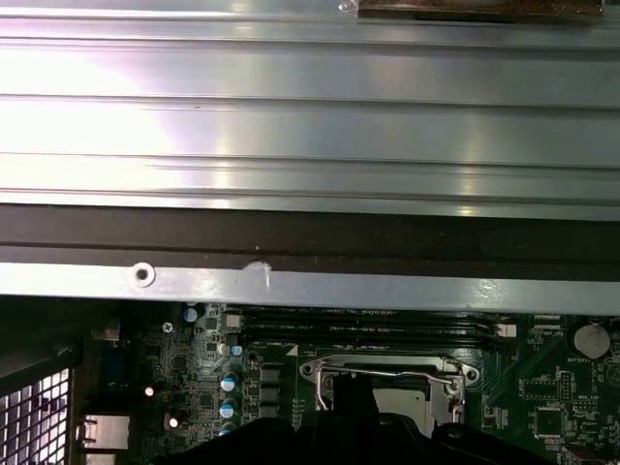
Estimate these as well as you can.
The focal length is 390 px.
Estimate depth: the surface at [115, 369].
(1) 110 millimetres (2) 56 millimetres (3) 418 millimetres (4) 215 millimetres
(4)
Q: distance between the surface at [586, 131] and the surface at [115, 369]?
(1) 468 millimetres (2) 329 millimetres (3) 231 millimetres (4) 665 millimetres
(2)
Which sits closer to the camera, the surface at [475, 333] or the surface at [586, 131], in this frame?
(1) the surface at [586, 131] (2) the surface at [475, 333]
(2)
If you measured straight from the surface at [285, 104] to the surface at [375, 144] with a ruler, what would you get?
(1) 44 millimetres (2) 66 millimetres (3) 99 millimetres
(2)
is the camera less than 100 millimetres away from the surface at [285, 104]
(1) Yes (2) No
(2)
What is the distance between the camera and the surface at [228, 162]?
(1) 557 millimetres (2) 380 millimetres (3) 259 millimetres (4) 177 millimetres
(3)
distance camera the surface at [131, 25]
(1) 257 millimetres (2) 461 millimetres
(1)
